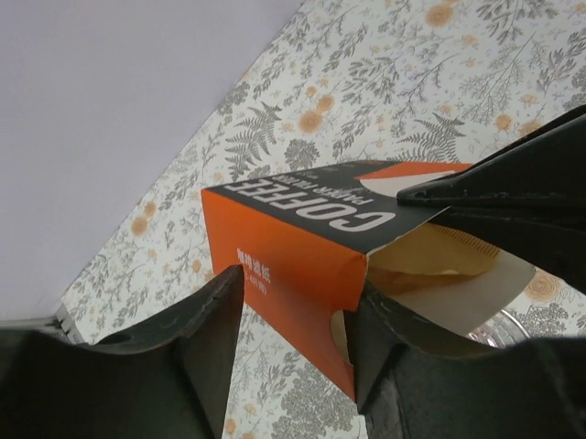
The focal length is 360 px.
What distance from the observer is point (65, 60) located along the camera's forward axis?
46.0cm

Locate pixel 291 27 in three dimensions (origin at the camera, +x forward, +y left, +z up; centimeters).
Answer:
(66.4, 0.5, 36.6)

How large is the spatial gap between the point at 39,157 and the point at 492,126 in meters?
0.66

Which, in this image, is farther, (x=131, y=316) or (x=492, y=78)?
(x=131, y=316)

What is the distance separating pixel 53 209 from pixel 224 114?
0.34m

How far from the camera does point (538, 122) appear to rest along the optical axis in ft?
1.59

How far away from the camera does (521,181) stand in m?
0.10

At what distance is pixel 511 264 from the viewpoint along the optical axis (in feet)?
0.62

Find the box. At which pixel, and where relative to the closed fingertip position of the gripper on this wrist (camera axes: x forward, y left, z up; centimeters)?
(293, 265), offset (-0.7, -0.2, 0.2)

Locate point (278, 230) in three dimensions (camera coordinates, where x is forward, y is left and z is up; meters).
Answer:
(0.146, 0.006, -0.003)

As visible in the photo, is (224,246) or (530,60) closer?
(224,246)

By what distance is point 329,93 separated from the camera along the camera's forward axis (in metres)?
0.61

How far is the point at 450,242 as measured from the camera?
191 millimetres

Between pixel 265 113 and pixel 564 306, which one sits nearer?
pixel 564 306

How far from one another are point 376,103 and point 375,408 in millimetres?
563

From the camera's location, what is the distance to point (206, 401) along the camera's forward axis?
82 mm

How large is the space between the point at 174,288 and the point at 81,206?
21.9 cm

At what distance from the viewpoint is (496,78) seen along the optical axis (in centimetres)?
51.6
